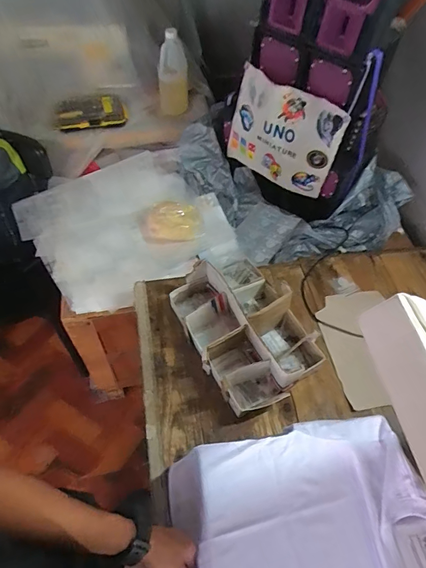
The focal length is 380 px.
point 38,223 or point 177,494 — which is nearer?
point 177,494

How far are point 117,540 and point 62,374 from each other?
1.105 meters

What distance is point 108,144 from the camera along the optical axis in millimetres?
1193

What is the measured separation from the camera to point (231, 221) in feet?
3.660

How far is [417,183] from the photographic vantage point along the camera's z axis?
112.0cm

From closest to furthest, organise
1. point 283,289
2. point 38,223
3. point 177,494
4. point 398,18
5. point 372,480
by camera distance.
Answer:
1. point 372,480
2. point 177,494
3. point 283,289
4. point 398,18
5. point 38,223

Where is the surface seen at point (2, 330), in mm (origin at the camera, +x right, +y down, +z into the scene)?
(-819, 181, 1499)

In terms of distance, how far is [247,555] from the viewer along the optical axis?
0.515 metres

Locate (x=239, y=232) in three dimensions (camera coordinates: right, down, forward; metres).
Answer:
(0.076, -0.148, 1.112)

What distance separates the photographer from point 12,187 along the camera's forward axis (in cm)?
109.1

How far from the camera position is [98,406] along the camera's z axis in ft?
4.708

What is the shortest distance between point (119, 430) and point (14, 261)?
0.689m

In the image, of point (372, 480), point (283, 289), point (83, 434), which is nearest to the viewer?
point (372, 480)

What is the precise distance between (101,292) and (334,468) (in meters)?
0.667

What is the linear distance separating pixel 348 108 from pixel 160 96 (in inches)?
24.98

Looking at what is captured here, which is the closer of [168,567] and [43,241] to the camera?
[168,567]

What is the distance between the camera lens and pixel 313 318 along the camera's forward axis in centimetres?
88.0

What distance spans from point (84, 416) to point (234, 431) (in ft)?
2.920

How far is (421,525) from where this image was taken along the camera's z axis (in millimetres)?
540

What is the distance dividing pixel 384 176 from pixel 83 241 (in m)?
0.850

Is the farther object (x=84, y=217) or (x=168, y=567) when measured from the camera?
(x=84, y=217)

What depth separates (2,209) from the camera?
1.106 meters

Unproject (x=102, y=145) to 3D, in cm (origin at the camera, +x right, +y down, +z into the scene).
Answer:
(-34.1, -43.1, 119.3)
